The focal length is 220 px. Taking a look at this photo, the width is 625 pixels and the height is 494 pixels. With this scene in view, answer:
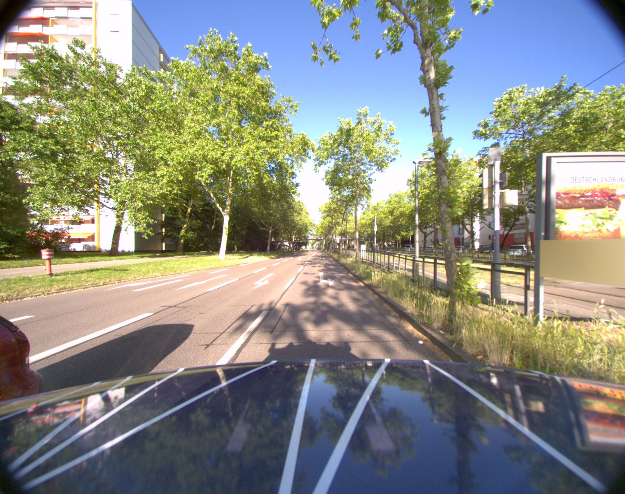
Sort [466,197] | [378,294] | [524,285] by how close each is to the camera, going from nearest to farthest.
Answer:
[524,285]
[466,197]
[378,294]

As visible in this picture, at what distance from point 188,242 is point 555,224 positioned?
39351 mm

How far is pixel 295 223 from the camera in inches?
2027

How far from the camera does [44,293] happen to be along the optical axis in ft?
26.7

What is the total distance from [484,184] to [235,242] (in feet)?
147

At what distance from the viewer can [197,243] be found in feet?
116

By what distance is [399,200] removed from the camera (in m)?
42.0

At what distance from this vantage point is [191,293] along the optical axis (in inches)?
346

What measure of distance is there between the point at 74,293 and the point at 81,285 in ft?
2.47

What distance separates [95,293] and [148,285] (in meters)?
1.98

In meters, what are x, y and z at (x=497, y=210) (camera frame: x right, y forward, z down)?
(4.60, 5.50, -0.98)

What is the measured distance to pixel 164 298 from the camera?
26.1 ft

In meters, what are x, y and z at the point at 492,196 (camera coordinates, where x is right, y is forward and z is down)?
(4.57, 5.63, -1.35)

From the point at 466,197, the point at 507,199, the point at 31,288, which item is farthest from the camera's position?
the point at 31,288

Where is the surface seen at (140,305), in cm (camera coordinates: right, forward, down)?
(-554, 701, 179)

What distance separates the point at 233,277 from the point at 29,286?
780 centimetres

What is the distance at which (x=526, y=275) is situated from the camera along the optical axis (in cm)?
352

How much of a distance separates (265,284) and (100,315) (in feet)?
18.4

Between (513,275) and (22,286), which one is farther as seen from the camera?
(22,286)

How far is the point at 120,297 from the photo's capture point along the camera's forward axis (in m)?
8.18

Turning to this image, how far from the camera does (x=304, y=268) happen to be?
666 inches

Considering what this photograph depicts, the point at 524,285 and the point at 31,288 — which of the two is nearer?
the point at 524,285

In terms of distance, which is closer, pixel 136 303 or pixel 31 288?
pixel 136 303
